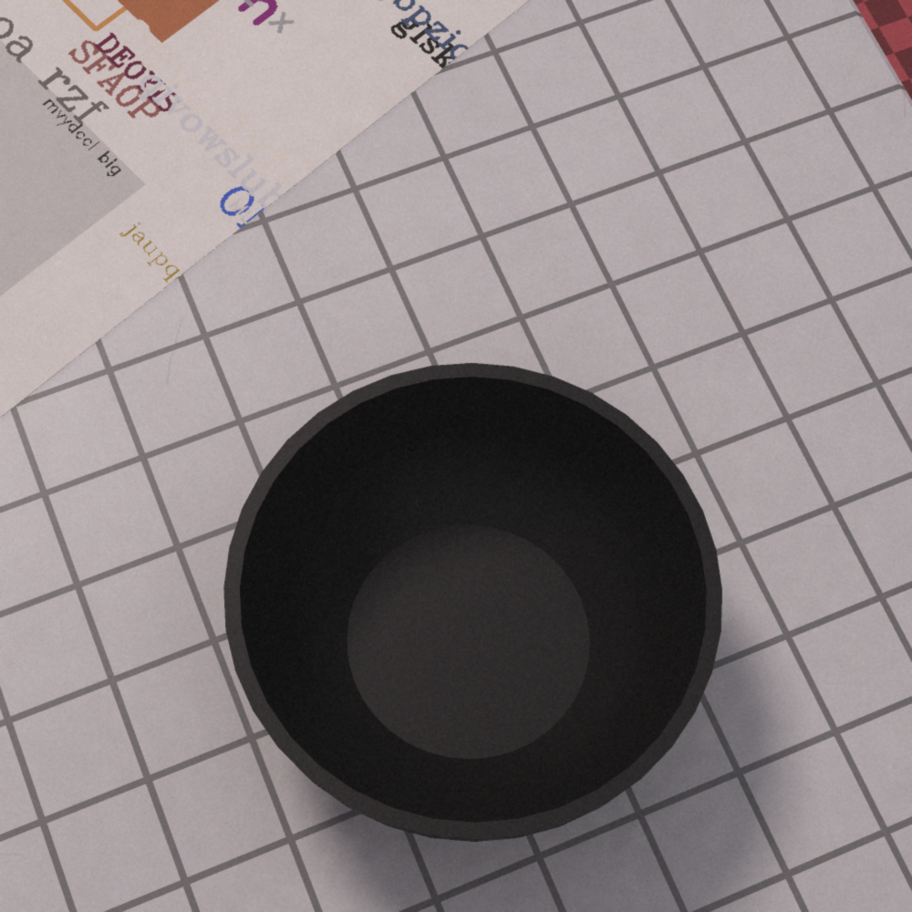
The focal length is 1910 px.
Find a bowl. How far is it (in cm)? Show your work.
Location: (472, 601)
Edge pixels: (300, 427), (646, 774)
Apparent size = sqrt((646 - 300)^2 + (774 - 427)^2) = 490 px
Real size: about 9.4 cm
Depth = focal length * real size / apparent size = 1910 * 9.4 / 490 = 36.6 cm
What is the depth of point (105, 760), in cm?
38.2
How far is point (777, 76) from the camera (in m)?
0.45
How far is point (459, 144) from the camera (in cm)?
43.8
